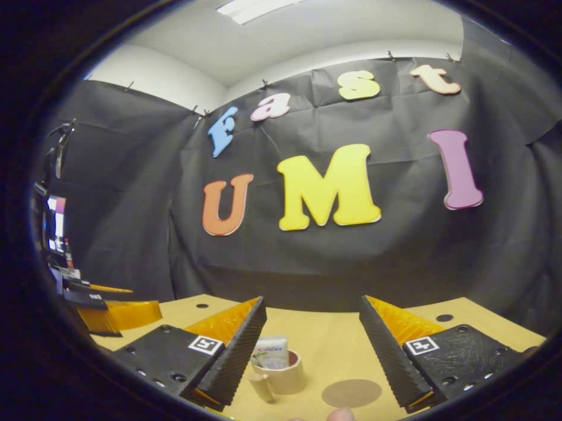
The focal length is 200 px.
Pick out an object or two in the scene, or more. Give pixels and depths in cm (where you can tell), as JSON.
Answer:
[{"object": "coaster", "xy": [351, 393]}, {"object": "table", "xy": [338, 355], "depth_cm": 29.9}, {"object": "toothpaste", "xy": [271, 355]}, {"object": "cup", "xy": [284, 375]}]

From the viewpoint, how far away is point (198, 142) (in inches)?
47.14

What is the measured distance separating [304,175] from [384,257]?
460 millimetres

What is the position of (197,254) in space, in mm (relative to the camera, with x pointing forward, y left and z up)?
(900, 436, -244)

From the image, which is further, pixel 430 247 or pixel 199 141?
pixel 199 141

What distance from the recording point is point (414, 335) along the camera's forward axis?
0.204 ft

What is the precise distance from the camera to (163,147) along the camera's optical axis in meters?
1.05

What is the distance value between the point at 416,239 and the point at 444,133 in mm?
448

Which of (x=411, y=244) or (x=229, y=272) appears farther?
(x=229, y=272)

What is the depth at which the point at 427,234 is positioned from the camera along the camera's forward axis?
450 millimetres

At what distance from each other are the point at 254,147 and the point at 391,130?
0.64m

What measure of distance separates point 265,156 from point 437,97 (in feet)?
2.91

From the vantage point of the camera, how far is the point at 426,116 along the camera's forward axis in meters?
0.51

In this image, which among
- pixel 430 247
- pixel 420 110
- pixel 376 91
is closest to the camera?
pixel 430 247

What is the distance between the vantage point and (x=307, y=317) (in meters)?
0.56

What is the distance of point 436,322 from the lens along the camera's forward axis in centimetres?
30.4

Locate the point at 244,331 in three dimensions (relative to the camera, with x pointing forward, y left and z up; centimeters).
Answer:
(9.6, 2.7, -8.4)

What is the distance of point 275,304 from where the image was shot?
683 mm
